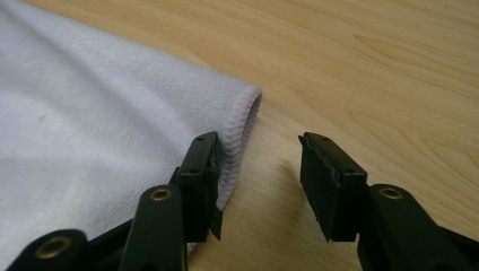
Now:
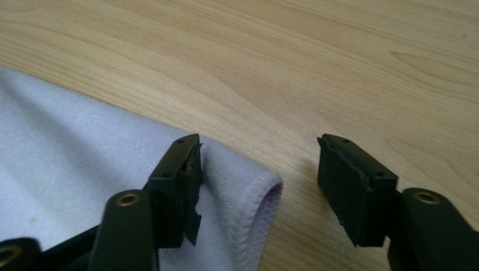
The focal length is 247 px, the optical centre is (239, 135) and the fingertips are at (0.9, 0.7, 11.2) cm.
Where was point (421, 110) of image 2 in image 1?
[379, 86]
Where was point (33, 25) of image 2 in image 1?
out of view
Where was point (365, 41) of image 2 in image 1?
[332, 25]
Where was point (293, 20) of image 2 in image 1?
[267, 4]
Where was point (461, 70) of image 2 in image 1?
[413, 53]
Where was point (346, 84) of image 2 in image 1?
[313, 62]
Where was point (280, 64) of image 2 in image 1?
[254, 43]
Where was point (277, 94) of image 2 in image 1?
[250, 69]
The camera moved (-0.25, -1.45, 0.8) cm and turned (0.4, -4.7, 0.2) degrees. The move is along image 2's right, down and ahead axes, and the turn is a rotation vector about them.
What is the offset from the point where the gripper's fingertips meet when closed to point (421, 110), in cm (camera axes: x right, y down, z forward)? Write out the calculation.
In image 1: (379, 86)
Lens distortion: small
With the camera's turn undone = (379, 86) rotated by (-0.4, 4.7, -0.2) degrees = (407, 85)
Disparity in y = 85 - 110 = -25 px
Pixels from centre = 85 - 135 = -50 px
Depth = (focal length * move down - pixels from centre * move ahead) / disparity = (247 * (-1.45) - (-50) * 0.8) / (-25) = (-358.15 - (-40)) / (-25) = -318.15 / (-25) = 12.7 cm
Right of the camera = (x - centre x) * depth / focal length = (421 - 239) * 12.7 / 247 = 9.4 cm
Down from the camera = (y - centre y) * depth / focal length = (110 - 135) * 12.7 / 247 = -1.3 cm
From the fingertips = (right, down, depth) - fingertips = (9.4, -1.3, 12.7) - (0.9, 0.7, 11.2) = (8.5, -2.0, 1.5) cm
If I closed now, would that point be between the fingertips? no
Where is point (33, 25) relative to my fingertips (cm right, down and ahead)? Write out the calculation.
In image 1: out of view, so can't triangulate
Depth by eye ≈ 15.2 cm
Right of the camera ≈ -12.8 cm
Down from the camera ≈ -6.9 cm
From the fingertips = (right, down, depth) - fingertips = (-12.8, -6.9, 15.2) - (0.9, 0.7, 11.2) = (-13.7, -7.6, 4.0) cm
If I closed now, would that point be between the fingertips? no
